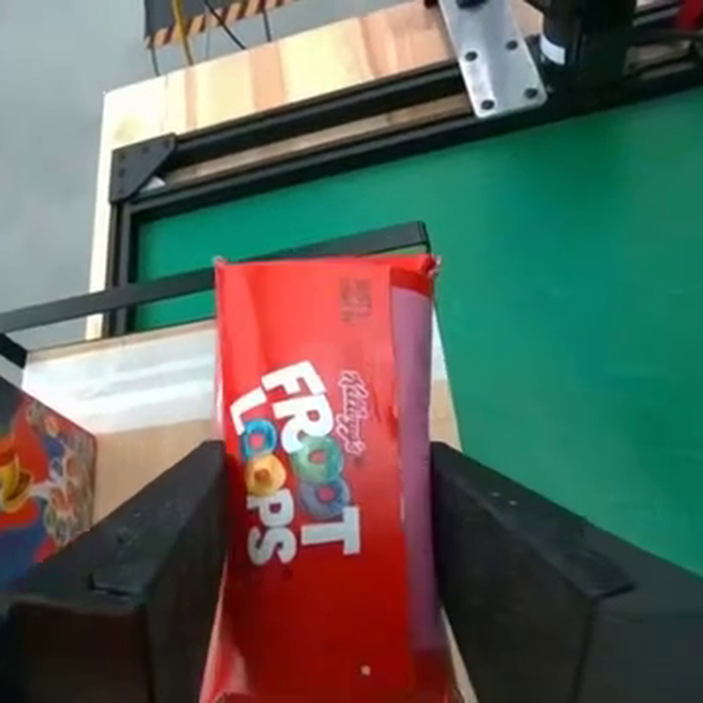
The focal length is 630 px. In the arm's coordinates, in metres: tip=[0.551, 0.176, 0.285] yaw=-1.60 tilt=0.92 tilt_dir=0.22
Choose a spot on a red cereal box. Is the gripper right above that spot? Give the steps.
Red cereal box: at (332, 487)
Spot straight below the gripper: (325, 467)
Error right in the image ≈ 0.004 m
Error up in the image ≈ -0.008 m
Image right, in the arm's axes = (cos(yaw), sin(yaw)) = (cos(-1.60), sin(-1.60)) = (-0.029, -1.000)
Image up, in the arm's axes = (-sin(yaw), cos(yaw)) = (1.000, -0.029)
Move = error right · image right + error up · image up = 0.004 · (-0.029, -1.000) + (-0.008) · (1.000, -0.029) = (-0.008, -0.004) m
Goal = tip + move = (0.551, 0.176) + (-0.008, -0.004) = (0.543, 0.172) m
Distance to move = √((-0.008)² + (-0.004)²) = 0.009 m
Lined up (within 0.02 m)? 0.009 < 0.02, so yes
